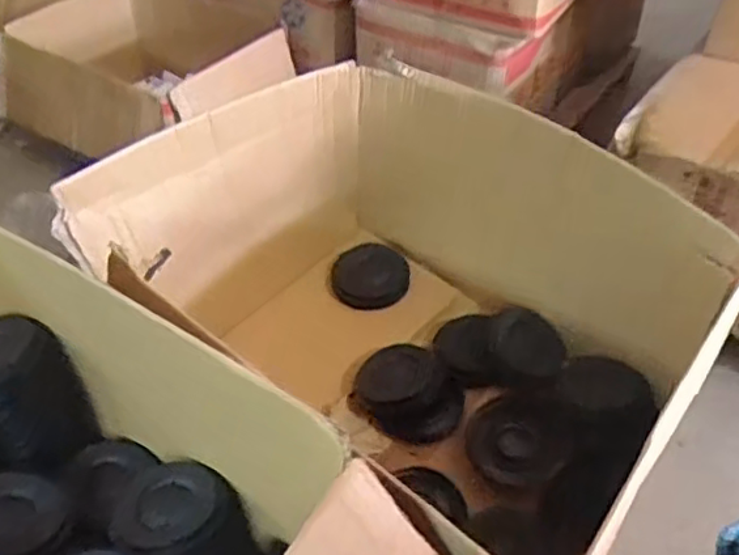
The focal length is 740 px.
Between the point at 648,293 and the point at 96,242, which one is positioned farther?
the point at 648,293

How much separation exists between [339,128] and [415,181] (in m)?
0.136

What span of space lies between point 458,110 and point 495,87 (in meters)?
0.895

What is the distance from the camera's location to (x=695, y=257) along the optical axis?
88.2cm

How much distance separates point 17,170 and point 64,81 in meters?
0.499

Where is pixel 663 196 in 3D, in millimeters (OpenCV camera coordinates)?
(350, -96, 883)

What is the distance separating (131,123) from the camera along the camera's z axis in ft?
6.009

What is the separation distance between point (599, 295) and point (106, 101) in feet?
4.309

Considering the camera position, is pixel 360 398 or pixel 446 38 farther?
pixel 446 38

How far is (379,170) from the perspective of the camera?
1102 mm

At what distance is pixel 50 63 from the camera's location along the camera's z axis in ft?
5.906

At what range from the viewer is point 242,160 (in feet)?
3.365

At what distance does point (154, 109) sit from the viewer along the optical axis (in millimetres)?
1723

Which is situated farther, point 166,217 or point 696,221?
point 166,217

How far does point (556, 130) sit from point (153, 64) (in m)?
1.713

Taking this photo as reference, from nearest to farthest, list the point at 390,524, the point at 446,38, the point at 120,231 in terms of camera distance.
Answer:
the point at 390,524 → the point at 120,231 → the point at 446,38

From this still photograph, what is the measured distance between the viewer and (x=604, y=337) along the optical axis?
1126mm

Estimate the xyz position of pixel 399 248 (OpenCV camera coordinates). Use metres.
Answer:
(0.048, -0.047, 1.195)

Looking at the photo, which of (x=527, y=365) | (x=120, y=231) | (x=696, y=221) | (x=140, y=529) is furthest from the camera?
(x=527, y=365)

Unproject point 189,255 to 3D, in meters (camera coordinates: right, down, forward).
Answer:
(-0.261, -0.031, 1.075)

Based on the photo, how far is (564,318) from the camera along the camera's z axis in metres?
1.145

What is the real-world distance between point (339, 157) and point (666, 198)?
45.5cm

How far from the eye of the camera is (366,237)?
119.8 cm
